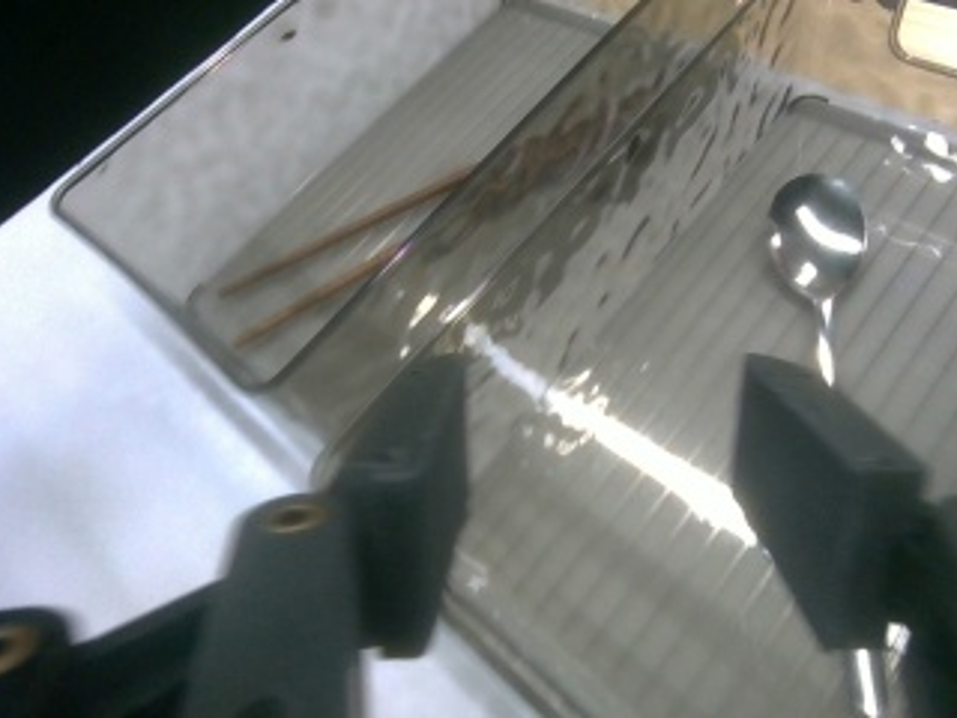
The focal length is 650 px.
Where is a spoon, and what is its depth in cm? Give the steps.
Position in the image: (820, 237)
Endpoints: (817, 175), (817, 360)
Span in the image = 360 - 175 = 185 px
True span ~ 7.0 cm
Distance from the camera = focal length * true span / span in the image = 650 * 7.0 / 185 = 24.6 cm
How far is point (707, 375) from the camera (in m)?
0.241
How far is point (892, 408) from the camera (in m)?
0.221
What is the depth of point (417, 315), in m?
0.214
